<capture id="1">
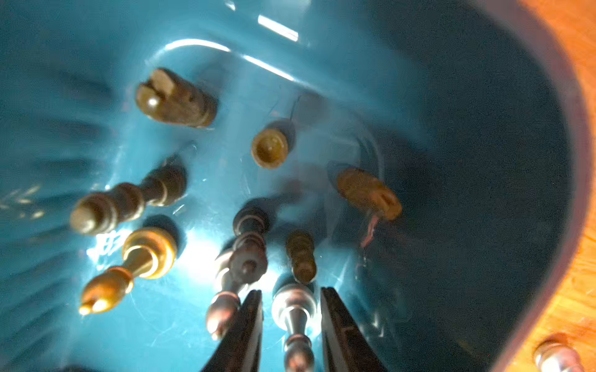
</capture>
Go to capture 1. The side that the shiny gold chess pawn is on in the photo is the left.
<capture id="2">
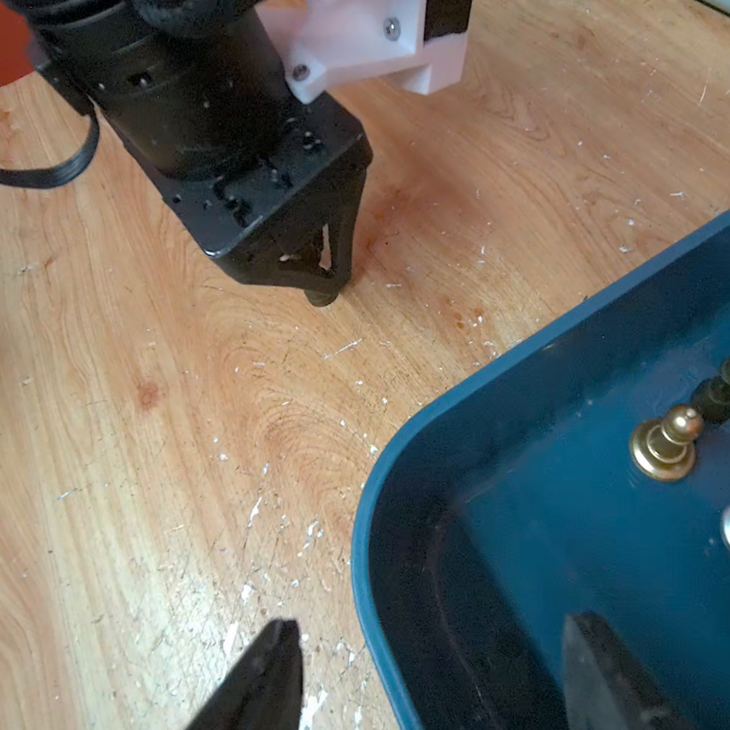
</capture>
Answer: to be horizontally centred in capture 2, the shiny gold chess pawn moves left.
